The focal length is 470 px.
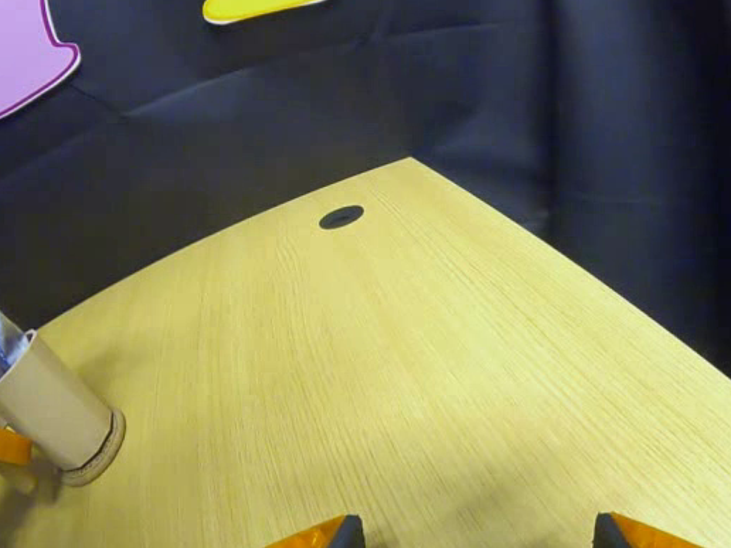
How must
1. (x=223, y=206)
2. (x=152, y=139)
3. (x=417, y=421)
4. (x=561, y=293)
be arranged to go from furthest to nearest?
(x=223, y=206) > (x=152, y=139) > (x=561, y=293) > (x=417, y=421)

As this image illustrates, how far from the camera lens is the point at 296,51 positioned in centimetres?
50.6

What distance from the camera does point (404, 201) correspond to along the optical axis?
514 mm

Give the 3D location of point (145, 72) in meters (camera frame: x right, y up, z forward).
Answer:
(-0.279, 0.277, 0.455)

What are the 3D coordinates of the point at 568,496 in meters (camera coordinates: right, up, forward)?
(0.089, -0.115, 0.170)

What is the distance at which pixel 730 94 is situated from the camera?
1.067 ft

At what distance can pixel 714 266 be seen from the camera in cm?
42.8

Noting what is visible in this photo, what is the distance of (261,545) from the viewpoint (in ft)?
0.658

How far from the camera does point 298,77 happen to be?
1.729 ft

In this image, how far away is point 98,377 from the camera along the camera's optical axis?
41.2 centimetres

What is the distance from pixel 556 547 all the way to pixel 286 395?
0.204m

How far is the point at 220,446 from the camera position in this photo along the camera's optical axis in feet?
0.909

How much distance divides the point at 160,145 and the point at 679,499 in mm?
627

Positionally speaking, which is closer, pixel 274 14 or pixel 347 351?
pixel 347 351

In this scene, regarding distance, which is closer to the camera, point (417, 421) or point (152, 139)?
point (417, 421)

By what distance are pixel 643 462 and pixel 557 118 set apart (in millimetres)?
520

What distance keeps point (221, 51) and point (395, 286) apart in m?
0.395

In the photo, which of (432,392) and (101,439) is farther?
(101,439)

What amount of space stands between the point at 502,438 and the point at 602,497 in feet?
0.212

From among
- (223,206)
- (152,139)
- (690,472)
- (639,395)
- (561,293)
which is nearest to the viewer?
(690,472)

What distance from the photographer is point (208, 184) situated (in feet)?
1.897

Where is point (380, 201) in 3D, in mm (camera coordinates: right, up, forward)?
(15, 96, 533)

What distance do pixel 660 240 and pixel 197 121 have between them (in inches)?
23.55
